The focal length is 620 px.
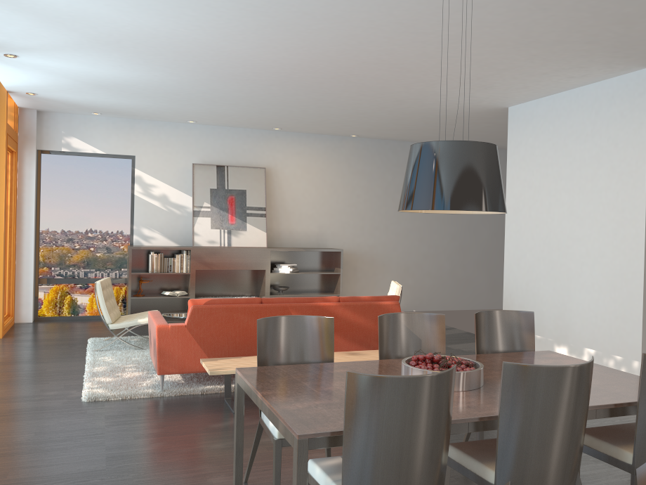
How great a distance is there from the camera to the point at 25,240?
30.4 feet

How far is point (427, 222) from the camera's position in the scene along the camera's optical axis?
459 inches

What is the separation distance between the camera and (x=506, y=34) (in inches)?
201

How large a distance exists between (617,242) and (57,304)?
7.89 metres

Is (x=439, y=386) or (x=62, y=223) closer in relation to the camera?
(x=439, y=386)

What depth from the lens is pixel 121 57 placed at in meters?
6.20

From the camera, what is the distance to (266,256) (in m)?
9.93

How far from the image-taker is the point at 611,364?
6380mm

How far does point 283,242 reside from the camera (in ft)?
35.2

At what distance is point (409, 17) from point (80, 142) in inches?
257

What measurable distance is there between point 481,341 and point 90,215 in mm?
7367

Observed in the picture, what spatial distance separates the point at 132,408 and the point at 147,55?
10.9 ft

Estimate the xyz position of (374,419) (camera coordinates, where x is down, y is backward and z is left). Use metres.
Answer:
(0.65, -2.31, -0.19)

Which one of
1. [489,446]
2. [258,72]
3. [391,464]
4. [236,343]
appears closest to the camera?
[391,464]

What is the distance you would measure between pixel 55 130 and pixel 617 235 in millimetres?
7907

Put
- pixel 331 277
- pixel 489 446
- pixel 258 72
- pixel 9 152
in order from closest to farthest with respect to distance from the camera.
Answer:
pixel 489 446 → pixel 258 72 → pixel 9 152 → pixel 331 277

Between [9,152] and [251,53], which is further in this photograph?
[9,152]

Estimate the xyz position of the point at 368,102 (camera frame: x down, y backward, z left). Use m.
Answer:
(-1.81, -8.07, -0.60)

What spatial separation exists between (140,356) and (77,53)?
10.5 ft

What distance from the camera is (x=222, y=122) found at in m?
9.94

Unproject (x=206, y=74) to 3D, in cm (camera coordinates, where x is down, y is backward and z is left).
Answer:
(-183, -679, 126)

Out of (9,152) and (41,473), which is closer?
(41,473)

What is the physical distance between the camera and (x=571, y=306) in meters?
6.93
